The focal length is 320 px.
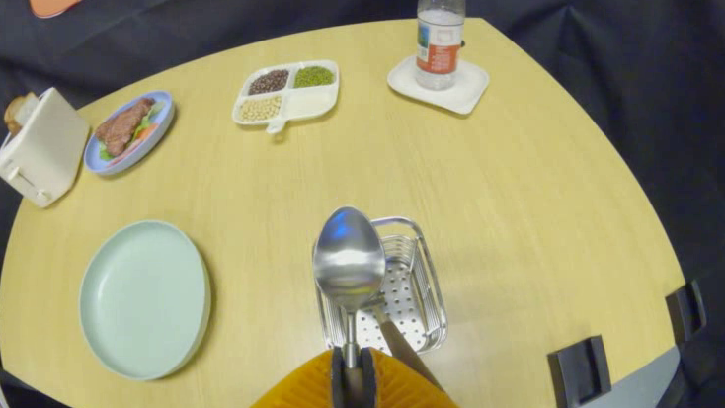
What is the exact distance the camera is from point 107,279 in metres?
0.290

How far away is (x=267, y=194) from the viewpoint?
0.356 metres

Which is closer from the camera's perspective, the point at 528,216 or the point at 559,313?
the point at 559,313

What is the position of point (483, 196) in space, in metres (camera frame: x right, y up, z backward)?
(0.128, 0.010, -0.321)

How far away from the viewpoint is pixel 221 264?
309mm

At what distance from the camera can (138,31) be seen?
1.753 feet

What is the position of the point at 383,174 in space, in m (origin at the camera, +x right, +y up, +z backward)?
(0.023, 0.038, -0.352)

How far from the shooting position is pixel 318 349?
252 mm

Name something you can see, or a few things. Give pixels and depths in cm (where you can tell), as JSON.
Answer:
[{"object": "fork", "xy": [407, 350]}, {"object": "white square coaster", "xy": [463, 98], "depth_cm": 39.8}]

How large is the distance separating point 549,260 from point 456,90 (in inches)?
11.32

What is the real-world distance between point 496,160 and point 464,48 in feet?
1.005

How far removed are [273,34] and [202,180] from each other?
0.550 metres

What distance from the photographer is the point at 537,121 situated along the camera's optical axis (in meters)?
0.378

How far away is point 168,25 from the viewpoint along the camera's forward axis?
558 mm

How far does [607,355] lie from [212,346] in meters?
0.390

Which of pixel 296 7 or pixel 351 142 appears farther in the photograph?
pixel 296 7

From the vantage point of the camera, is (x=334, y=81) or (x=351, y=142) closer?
(x=351, y=142)

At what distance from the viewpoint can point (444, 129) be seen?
381 millimetres
